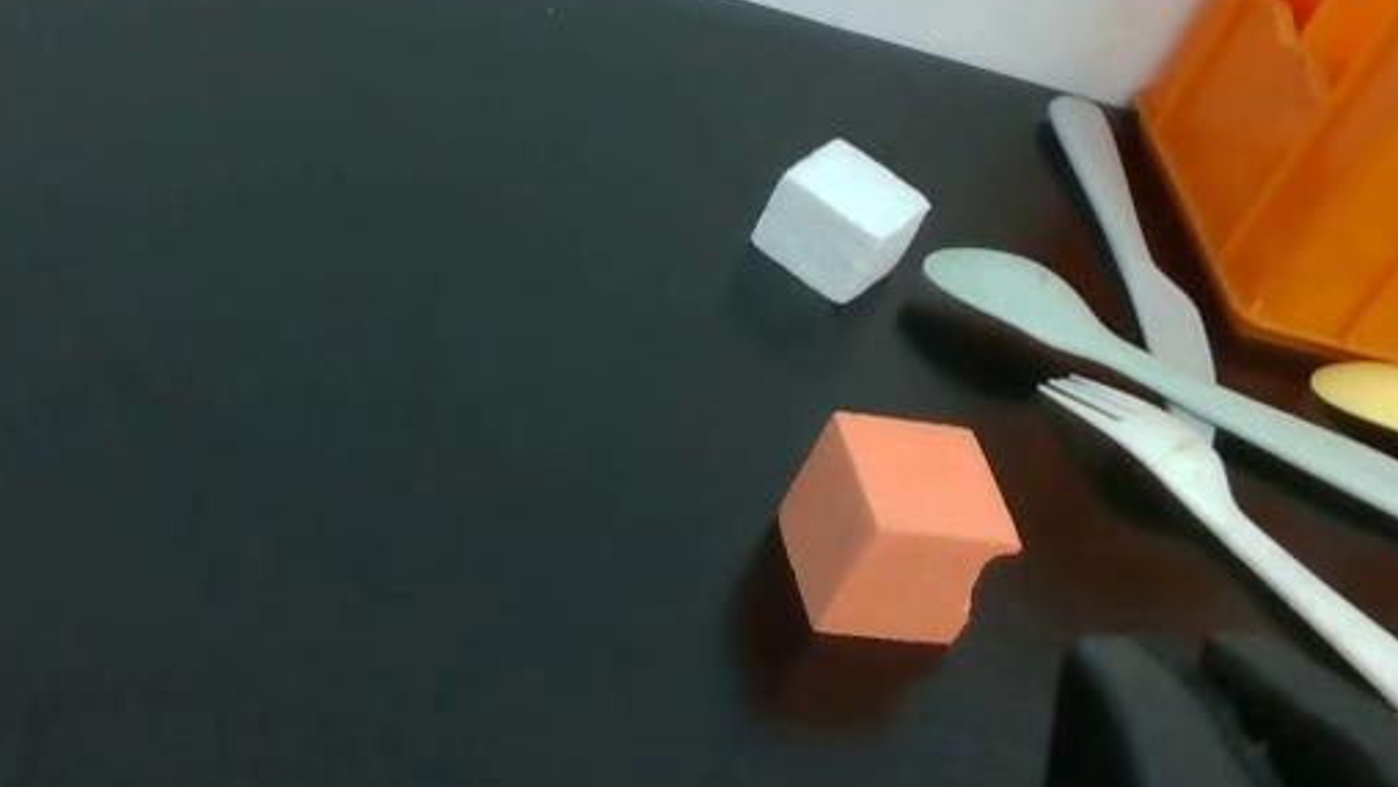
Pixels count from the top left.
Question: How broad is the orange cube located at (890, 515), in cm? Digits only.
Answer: 5.8

